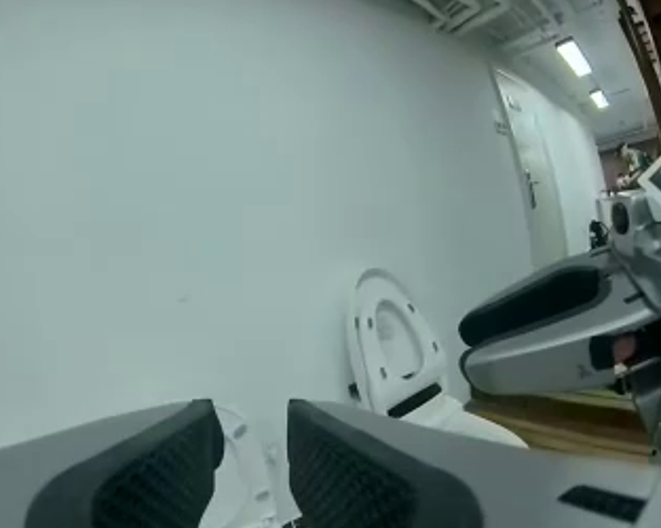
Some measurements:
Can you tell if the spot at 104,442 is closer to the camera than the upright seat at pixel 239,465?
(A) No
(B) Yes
B
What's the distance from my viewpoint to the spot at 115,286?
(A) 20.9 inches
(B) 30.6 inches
B
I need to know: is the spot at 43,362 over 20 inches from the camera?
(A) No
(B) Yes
B
